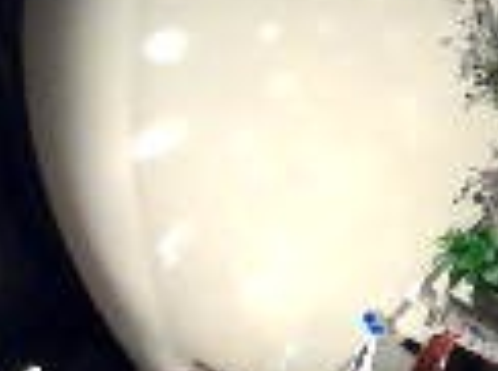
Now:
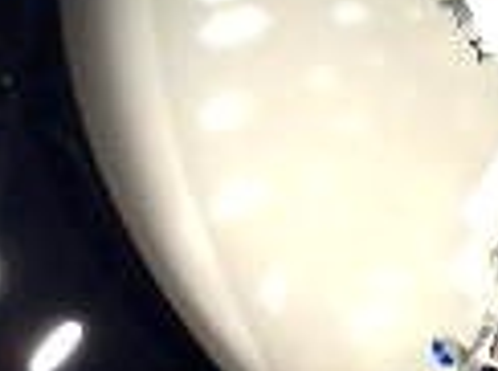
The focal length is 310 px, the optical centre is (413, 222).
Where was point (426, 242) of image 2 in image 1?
[368, 227]
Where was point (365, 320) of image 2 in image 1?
[287, 287]
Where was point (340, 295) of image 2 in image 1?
[268, 261]
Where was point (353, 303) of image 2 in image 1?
[279, 271]
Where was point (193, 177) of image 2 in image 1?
[134, 118]
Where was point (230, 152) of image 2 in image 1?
[187, 104]
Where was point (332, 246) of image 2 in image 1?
[273, 215]
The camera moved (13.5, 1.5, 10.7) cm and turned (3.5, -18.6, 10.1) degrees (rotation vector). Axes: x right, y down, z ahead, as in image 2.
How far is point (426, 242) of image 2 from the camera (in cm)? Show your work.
Match in image 1: (368, 227)
Lens distortion: small
Without the rotation = (368, 227) rotated by (-3.5, 18.6, -10.1) degrees = (472, 245)
Disparity in x = 472 - 426 = 46 px
Pixels from centre = 472 - 413 = 59 px
Depth = (focal length · move right - pixels from centre · move ahead) / disparity = (310 · 13.5 - 59 · 10.7) / 46 = (4185 - 631.3) / 46 = 3553.7 / 46 = 77.3 cm
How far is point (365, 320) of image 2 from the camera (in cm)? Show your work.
Match in image 1: (287, 287)
Lens distortion: too large to triangulate
Depth by eye ≈ 113.7 cm
